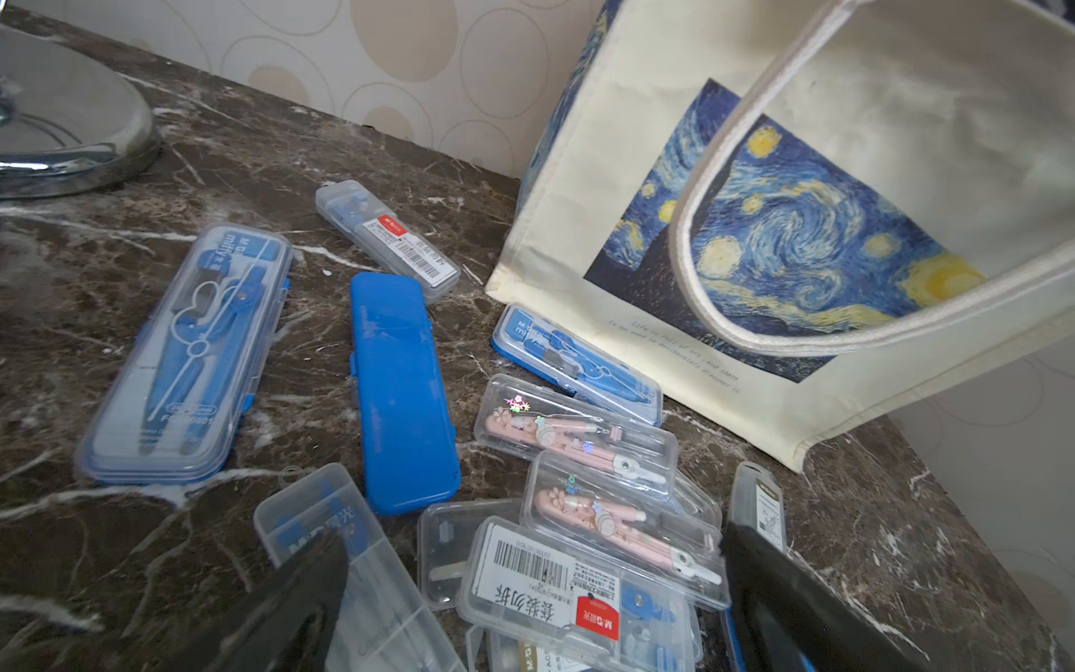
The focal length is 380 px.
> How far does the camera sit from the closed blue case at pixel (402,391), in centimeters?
Roughly 23.3 centimeters.
